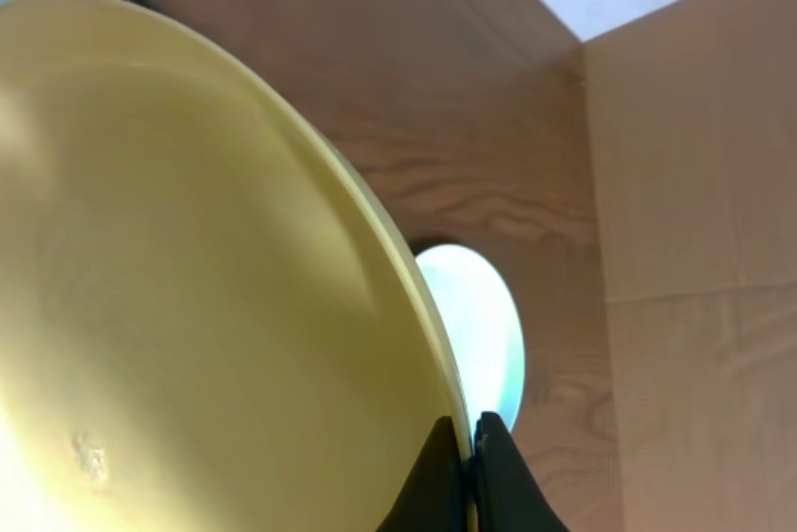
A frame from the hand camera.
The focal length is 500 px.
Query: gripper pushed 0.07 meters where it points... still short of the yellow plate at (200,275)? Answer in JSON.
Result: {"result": false}
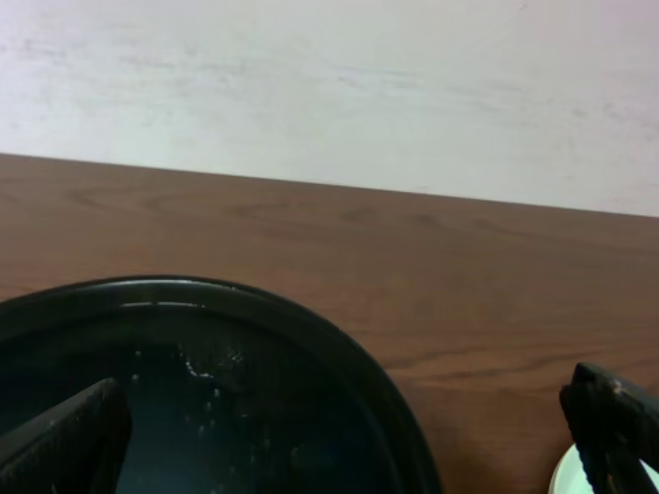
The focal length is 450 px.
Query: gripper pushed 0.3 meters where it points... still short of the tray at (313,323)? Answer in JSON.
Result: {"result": false}
